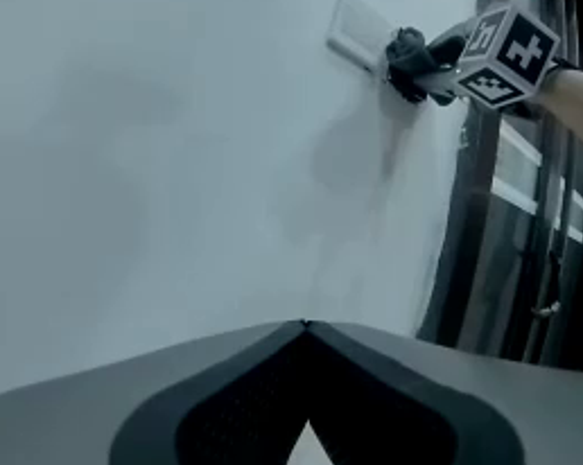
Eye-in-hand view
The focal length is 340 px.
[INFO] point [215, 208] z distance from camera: 34 centimeters
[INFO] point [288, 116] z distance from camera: 36 centimeters
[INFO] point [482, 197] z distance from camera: 52 centimeters
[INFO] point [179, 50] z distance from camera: 29 centimeters
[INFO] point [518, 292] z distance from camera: 114 centimeters
